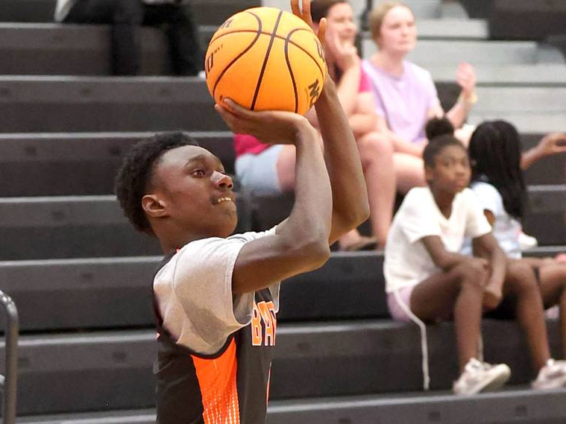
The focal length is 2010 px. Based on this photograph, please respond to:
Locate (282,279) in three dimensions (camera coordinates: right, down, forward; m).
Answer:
(0.00, 0.13, 3.87)

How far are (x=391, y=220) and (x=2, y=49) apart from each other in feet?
6.91

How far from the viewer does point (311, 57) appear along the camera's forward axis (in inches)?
168

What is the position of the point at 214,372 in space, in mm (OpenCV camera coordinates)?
(-136, 320, 3998)

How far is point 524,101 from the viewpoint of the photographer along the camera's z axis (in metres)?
11.4

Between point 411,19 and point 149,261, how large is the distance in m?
2.14

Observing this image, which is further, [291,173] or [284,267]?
[291,173]

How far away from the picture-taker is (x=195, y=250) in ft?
12.7

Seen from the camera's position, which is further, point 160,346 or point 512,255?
point 512,255

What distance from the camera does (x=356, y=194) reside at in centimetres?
440

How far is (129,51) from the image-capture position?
31.1 feet

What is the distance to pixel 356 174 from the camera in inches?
173

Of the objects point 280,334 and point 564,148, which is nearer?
point 280,334

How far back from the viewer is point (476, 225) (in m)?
8.40

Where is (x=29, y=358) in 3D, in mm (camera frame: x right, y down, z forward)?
(-940, 545, 7466)

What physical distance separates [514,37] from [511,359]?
426cm

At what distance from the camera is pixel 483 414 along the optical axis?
783cm

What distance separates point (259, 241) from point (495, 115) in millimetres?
7558

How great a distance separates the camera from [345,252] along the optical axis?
28.5 ft

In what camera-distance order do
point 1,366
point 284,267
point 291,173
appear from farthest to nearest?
1. point 291,173
2. point 1,366
3. point 284,267

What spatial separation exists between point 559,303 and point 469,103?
1.75 metres

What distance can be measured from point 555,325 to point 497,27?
389 cm

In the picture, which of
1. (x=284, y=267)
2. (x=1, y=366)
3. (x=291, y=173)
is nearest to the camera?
(x=284, y=267)
